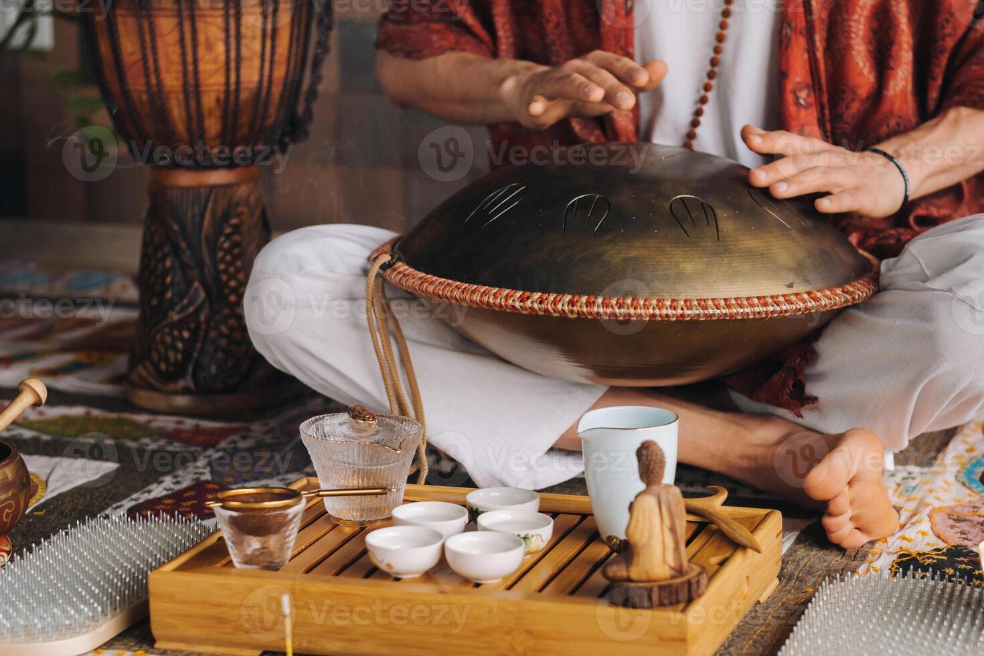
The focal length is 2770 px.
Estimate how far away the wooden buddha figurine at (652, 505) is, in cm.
218.8
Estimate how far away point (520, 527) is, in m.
2.294
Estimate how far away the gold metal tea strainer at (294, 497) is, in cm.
227.3
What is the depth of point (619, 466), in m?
2.302
